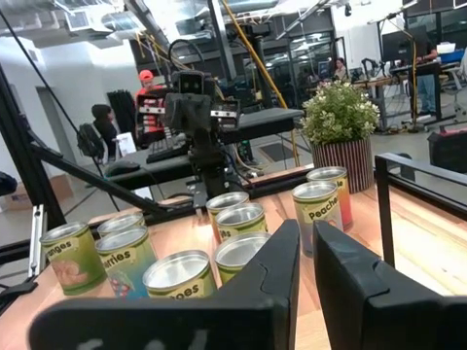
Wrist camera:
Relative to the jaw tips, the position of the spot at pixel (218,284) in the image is lower.
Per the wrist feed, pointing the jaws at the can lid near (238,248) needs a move down.
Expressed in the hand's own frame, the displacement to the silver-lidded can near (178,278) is 0.110 m to the left, 0.145 m down and 0.157 m forward.
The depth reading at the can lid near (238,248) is 0.341 m.
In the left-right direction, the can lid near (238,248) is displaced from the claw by 0.055 m to the left.
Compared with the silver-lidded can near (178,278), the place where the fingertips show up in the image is higher.
